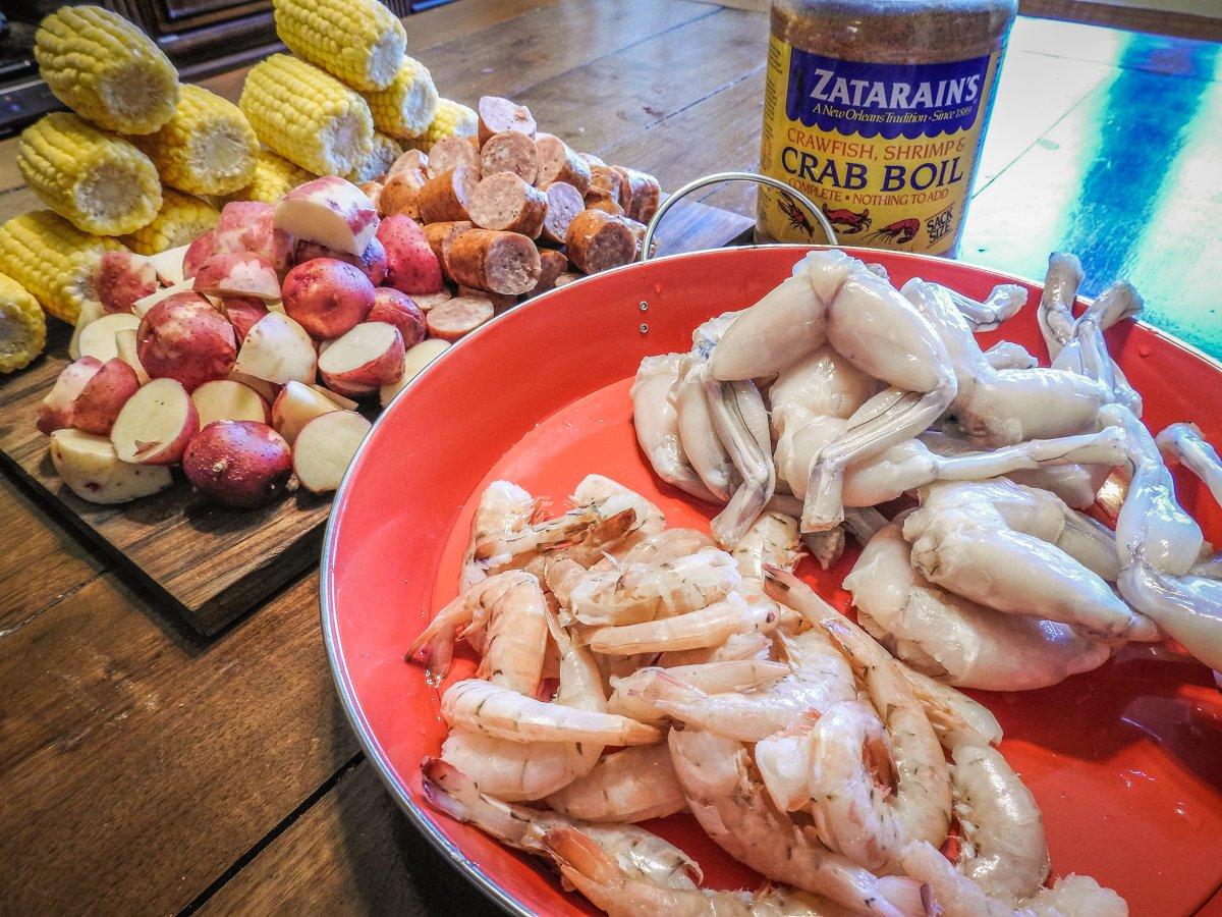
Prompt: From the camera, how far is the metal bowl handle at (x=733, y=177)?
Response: 42.1 cm from the camera.

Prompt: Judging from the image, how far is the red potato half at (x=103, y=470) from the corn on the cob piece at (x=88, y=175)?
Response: About 15.0 cm, straight-line.

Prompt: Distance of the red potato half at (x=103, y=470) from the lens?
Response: 38.1 cm from the camera.

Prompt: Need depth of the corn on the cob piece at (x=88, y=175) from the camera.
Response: It's 43.6 cm away.

